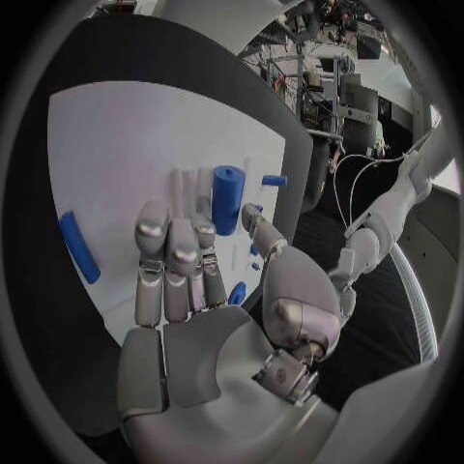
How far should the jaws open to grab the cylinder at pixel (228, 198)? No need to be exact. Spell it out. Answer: Thirty-three millimetres.
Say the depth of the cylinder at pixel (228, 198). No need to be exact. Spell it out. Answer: One hundred thirty-one millimetres.
